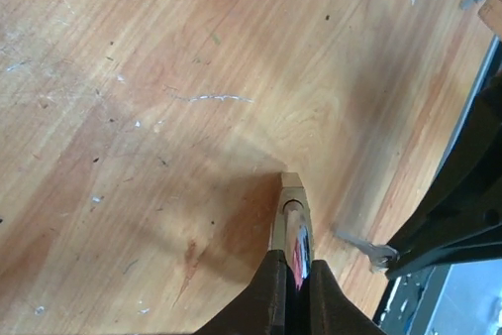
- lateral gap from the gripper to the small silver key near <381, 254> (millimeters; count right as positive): 49
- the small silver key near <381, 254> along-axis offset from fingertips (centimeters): 6.8
